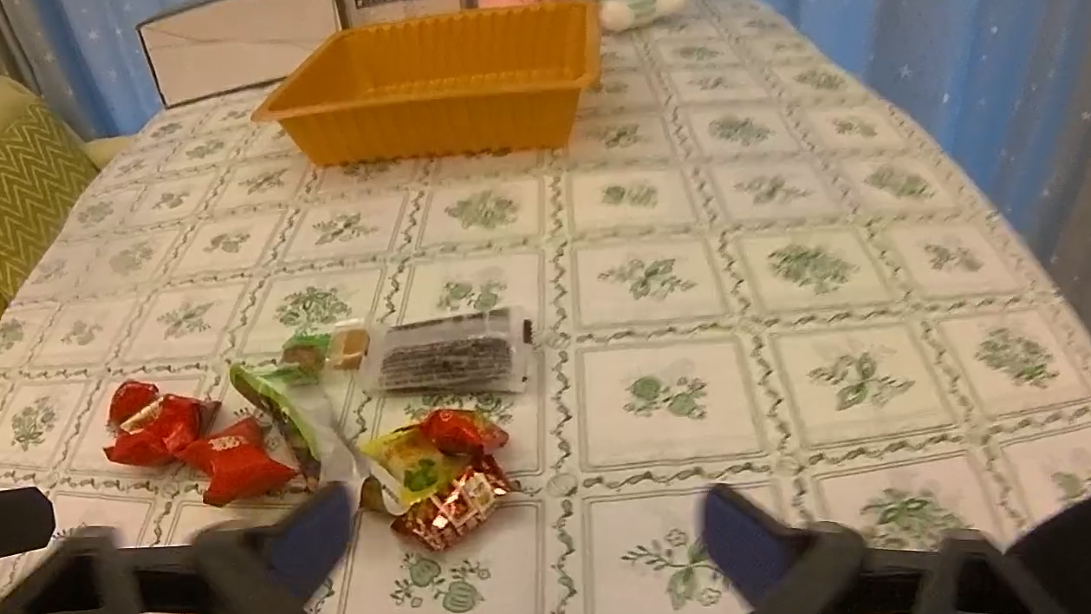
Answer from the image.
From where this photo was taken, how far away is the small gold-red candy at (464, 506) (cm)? ~26.3 centimetres.
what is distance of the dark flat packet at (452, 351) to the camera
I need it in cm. ~32.1 centimetres.
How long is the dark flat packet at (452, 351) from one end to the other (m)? ~0.082 metres.
